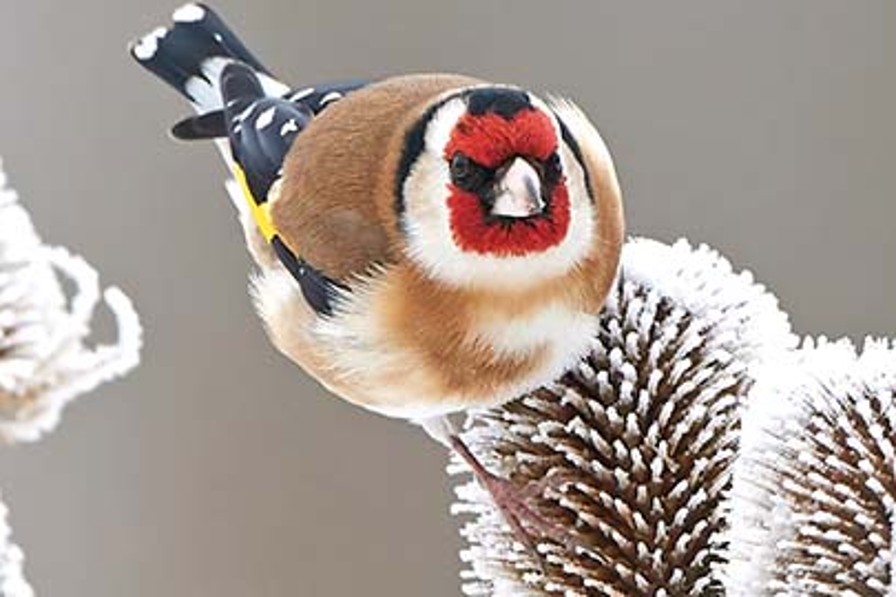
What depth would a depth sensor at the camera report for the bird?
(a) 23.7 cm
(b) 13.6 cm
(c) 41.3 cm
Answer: (c)
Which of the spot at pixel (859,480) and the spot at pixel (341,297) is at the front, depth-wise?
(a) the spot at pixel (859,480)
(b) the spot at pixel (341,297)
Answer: (a)
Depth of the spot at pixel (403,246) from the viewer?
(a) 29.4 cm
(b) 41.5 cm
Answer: (b)
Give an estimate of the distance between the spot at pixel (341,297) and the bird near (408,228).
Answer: 1.4 cm
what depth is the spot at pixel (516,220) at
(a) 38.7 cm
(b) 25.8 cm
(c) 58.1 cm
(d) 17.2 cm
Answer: (a)
